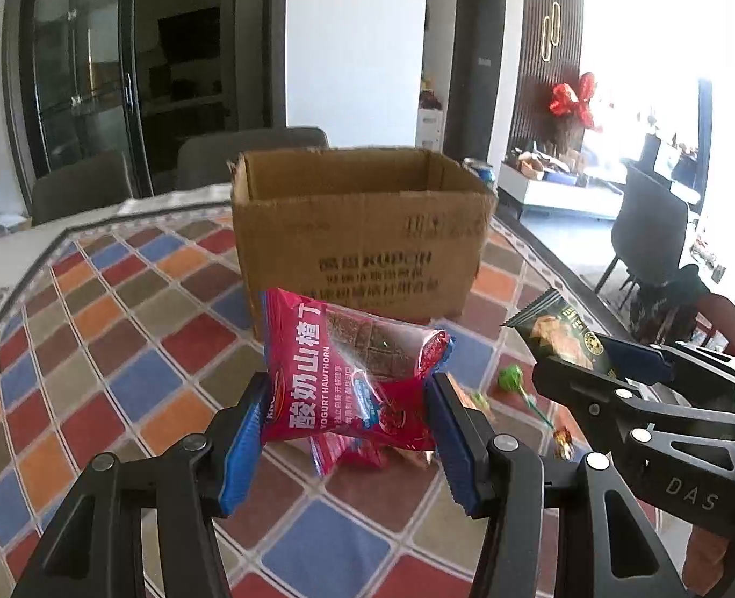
Which object has the greater depth, the spot at pixel (290, 546) or the pink yogurt hawthorn packet near (348, 376)? Use a full sentence.
As for the spot at pixel (290, 546) and the pink yogurt hawthorn packet near (348, 376), the farther away is the spot at pixel (290, 546).

how far away is the spot at pixel (187, 71) from the camera in this shot
No need to be exact. Use a full sentence.
The spot at pixel (187, 71) lies at roughly 239 centimeters from the camera.

Give an estimate of the distance between the pink yogurt hawthorn packet near (348, 376) and the spot at pixel (496, 122). No need to be exact. Use a full sentence.
The distance from the pink yogurt hawthorn packet near (348, 376) to the spot at pixel (496, 122) is 291 centimeters.

Compare the depth of the spot at pixel (244, 378) and the spot at pixel (547, 222). Which is farther? Use a full sentence.
In this photo, of the spot at pixel (244, 378) and the spot at pixel (547, 222), the more distant one is the spot at pixel (547, 222).

delta depth the spot at pixel (177, 181) vs the open cardboard box near (361, 236)? No need to be exact. Use a full sentence.
Behind the open cardboard box near (361, 236), at a greater camera distance, sits the spot at pixel (177, 181), by 38 centimeters.

